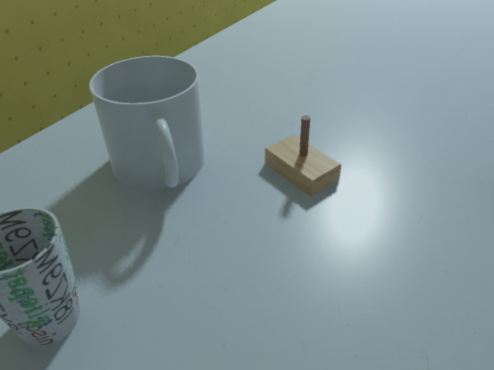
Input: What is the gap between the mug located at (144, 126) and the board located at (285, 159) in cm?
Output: 6
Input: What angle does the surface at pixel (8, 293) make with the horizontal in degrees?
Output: 88
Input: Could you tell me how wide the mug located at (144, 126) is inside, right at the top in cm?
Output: 9
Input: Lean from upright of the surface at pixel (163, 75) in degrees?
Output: 1
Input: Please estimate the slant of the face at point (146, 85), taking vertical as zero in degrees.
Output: 1
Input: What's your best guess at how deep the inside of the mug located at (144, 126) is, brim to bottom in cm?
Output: 9
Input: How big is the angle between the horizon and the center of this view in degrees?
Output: 40
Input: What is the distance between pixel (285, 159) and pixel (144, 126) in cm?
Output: 13
